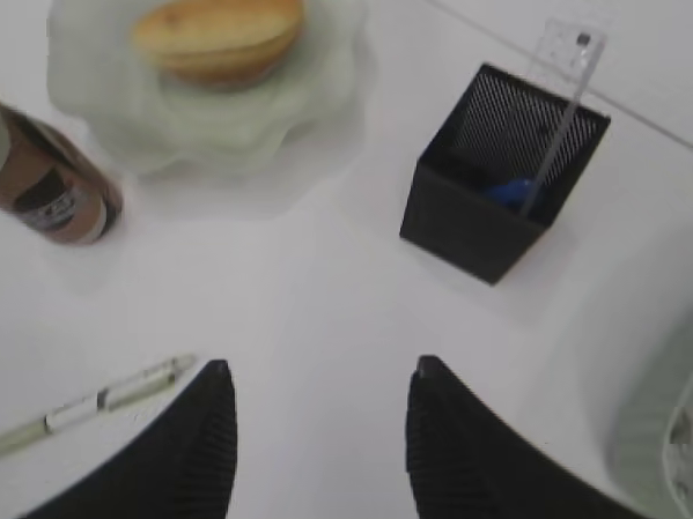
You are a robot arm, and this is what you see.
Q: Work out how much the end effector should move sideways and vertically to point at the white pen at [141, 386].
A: 11.0 centimeters left and 15.2 centimeters down
